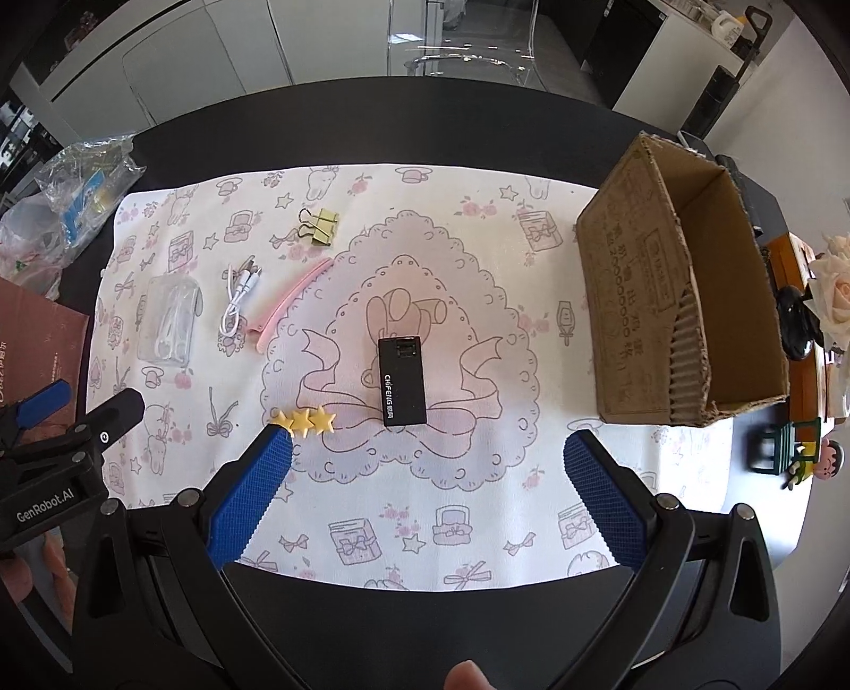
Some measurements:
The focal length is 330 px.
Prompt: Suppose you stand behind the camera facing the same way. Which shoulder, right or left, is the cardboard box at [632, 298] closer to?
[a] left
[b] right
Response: [b]

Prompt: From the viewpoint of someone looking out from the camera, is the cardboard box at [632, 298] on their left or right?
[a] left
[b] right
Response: [b]

